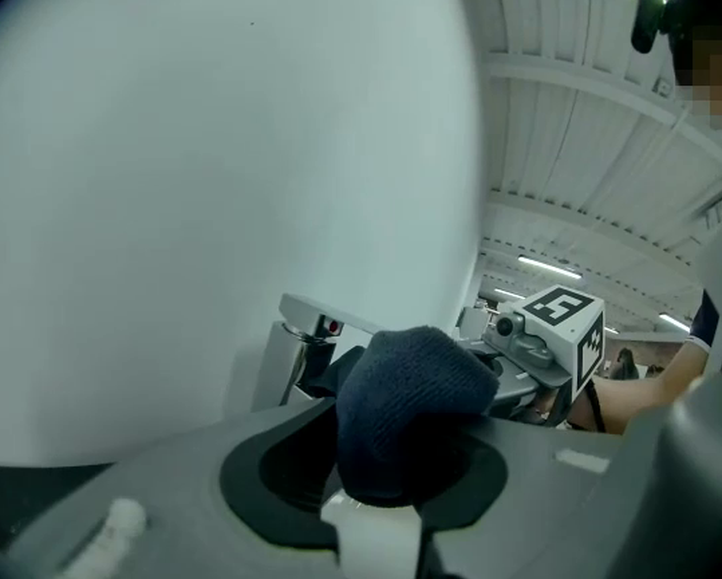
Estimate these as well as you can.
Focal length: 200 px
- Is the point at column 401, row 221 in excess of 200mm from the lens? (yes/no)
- Yes
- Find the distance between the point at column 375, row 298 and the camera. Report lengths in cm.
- Approx. 39.3cm
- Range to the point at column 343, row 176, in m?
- Approx. 0.226m
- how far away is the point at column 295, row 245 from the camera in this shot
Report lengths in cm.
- Approx. 19.7cm
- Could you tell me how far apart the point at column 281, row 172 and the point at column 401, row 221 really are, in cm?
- Approx. 28.6cm
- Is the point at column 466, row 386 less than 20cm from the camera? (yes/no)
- Yes
